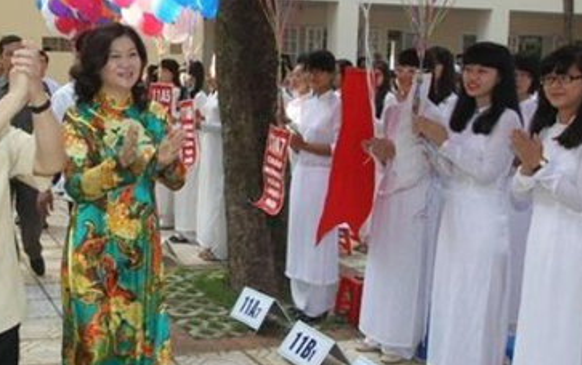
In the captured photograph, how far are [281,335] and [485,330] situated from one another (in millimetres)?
1615

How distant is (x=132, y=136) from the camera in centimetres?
354

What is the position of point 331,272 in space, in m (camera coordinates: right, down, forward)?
(0.26, 0.59, 6.18)

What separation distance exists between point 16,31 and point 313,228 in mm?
13970

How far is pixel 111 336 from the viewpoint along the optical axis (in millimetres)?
3631

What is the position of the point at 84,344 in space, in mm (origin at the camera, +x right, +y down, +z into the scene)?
(-799, 629, 3625)

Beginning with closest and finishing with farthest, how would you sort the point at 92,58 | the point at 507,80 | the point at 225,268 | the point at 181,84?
1. the point at 92,58
2. the point at 507,80
3. the point at 225,268
4. the point at 181,84

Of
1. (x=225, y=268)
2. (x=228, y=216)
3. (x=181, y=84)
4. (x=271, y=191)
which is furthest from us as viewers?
(x=181, y=84)

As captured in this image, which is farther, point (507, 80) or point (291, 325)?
point (291, 325)

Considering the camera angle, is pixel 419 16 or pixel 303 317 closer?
pixel 419 16

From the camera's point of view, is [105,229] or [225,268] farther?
[225,268]

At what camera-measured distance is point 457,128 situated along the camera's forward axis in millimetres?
4789

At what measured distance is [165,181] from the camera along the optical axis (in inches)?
148

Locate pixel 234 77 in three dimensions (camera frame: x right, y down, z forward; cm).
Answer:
(-37, -70, 635)

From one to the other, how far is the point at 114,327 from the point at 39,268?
375cm

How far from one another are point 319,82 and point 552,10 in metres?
17.1

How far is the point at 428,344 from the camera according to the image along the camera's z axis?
5071 mm

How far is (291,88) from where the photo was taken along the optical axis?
879 centimetres

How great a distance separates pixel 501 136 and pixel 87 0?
6.81 meters

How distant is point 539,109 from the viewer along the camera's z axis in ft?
15.4

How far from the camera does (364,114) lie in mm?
5450

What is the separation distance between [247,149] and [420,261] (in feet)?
5.11

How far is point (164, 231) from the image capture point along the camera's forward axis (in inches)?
390
